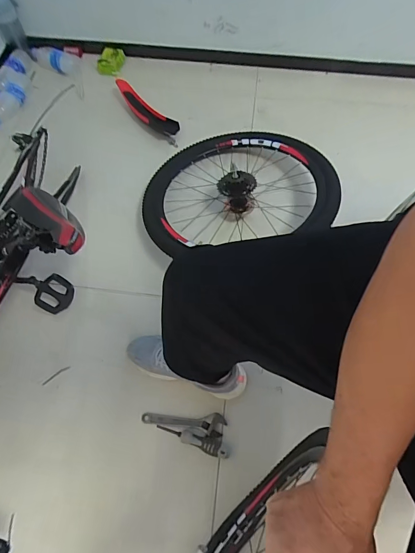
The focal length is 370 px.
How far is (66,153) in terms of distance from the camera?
1051mm

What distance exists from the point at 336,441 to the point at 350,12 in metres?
1.103

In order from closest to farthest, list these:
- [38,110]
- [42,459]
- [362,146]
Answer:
1. [42,459]
2. [38,110]
3. [362,146]

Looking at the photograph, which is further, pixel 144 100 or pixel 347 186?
pixel 347 186

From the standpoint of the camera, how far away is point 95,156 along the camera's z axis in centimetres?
108.5

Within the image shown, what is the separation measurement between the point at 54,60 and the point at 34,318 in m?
0.839

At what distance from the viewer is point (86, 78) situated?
3.724 ft

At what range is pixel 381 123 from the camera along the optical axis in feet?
4.079

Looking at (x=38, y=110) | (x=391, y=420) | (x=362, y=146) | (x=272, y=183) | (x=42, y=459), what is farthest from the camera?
(x=362, y=146)

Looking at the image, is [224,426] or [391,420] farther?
[224,426]

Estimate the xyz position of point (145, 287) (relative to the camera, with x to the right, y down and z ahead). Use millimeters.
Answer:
(-162, 29, 956)

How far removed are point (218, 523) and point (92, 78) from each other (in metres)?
1.259

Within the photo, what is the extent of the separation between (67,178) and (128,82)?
1.246ft

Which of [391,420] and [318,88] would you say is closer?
[391,420]

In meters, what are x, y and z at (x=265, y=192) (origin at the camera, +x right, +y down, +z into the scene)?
(0.155, -0.226, 0.982)

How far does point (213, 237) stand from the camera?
1.031 meters

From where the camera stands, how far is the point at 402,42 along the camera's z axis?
1092 mm

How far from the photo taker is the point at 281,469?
72.3 centimetres

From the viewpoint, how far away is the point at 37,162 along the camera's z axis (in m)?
1.030

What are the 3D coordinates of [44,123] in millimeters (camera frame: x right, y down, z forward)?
(-453, -423, 1014)

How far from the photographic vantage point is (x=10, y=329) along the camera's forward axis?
2.921 ft

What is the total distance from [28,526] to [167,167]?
3.011 ft

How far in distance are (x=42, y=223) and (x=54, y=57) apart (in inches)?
31.38
